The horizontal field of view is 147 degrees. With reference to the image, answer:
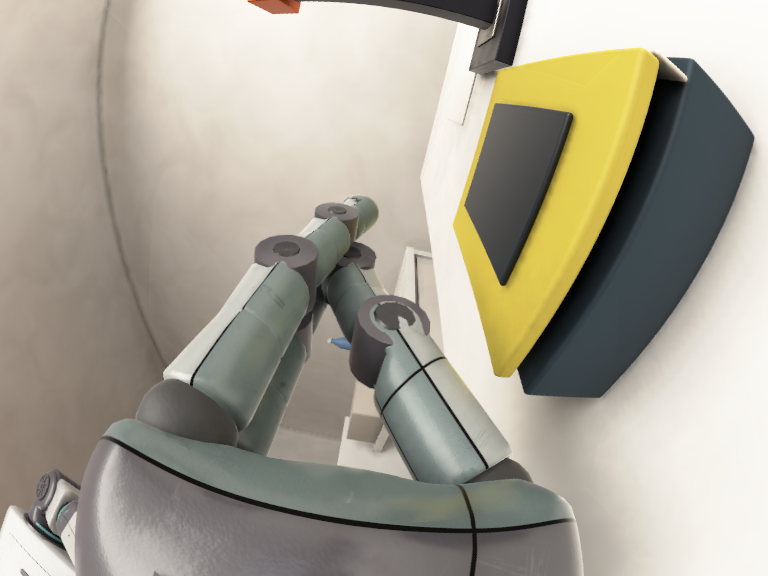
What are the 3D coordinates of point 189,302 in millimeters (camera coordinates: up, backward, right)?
(-117, -2055, -1564)

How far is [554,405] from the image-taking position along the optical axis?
5.95 inches

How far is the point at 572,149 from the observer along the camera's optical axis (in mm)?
73

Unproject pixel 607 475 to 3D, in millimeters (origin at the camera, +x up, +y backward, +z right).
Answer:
(-87, -92, 103)

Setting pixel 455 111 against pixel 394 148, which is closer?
pixel 455 111

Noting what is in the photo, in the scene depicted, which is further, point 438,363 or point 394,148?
point 394,148

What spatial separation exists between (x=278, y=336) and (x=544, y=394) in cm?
11.2

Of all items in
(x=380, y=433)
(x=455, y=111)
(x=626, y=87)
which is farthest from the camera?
(x=380, y=433)

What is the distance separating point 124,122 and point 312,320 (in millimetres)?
2277

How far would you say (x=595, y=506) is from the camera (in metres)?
0.089

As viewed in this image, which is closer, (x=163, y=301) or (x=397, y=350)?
(x=397, y=350)

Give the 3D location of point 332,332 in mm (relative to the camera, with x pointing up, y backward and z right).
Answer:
(-318, -2099, -368)

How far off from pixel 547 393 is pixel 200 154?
1.876 metres

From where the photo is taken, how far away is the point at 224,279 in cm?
189.0

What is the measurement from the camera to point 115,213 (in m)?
1.599

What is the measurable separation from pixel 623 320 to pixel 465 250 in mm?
103

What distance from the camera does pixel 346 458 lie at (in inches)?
47.48

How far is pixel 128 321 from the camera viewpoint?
2.005 m

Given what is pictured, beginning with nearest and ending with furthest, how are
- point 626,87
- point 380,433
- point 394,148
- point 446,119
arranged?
point 626,87
point 446,119
point 380,433
point 394,148

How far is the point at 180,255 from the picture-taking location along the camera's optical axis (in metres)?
1.794

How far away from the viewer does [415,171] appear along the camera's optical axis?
1.408 meters

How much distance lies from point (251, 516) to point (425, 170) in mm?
1110

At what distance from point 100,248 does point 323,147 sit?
6.295 ft
